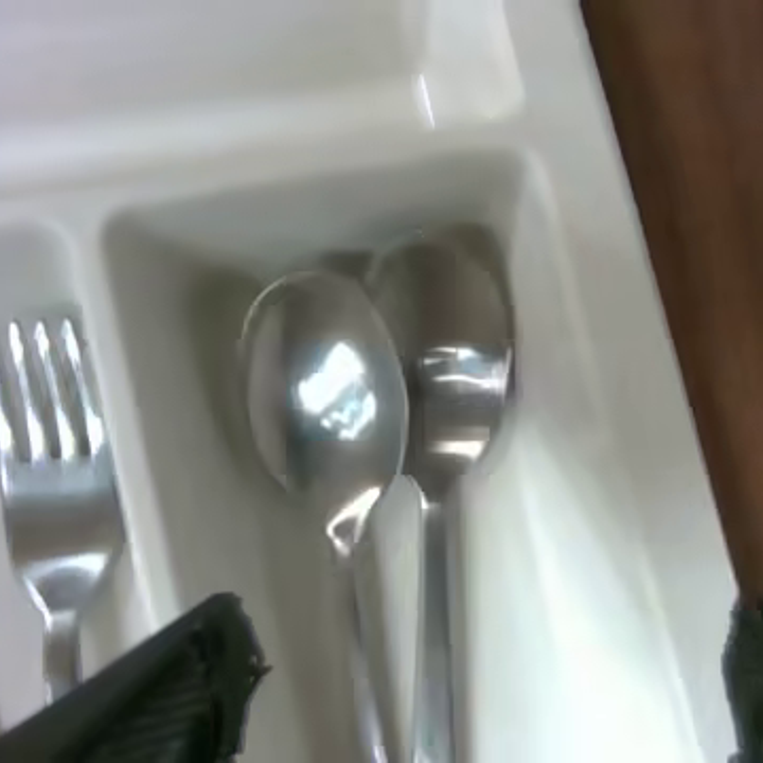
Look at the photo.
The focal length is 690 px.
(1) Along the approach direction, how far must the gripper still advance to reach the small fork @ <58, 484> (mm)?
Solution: 69 mm
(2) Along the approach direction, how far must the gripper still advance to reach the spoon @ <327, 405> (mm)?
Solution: 91 mm
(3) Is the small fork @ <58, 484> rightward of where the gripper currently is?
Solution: Nope
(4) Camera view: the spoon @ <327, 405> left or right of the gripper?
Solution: Left
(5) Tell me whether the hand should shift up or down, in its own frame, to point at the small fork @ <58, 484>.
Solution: Down
